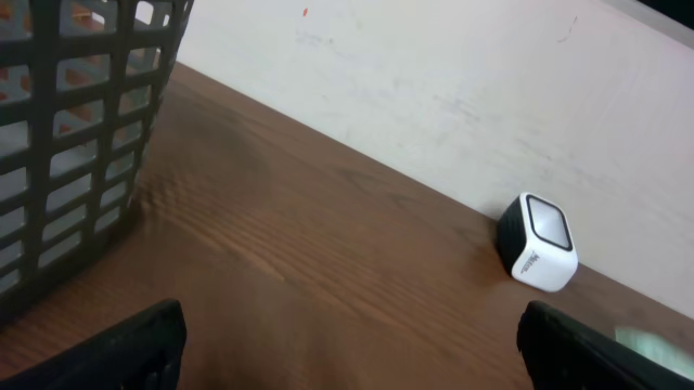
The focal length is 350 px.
Operator: How far is point (x=337, y=263) from where the picture was taken?
Robot: Approx. 36.6 centimeters.
Operator: So how far away from us is point (x=673, y=308) in this picture?
Robot: Approx. 65.4 centimeters.
Operator: In the actual world, point (x=252, y=147) is how far from point (x=357, y=168)?
Robot: Approx. 16.7 centimeters.
Operator: What distance separates point (x=357, y=168) from the camera?
Robot: Approx. 55.7 centimeters.
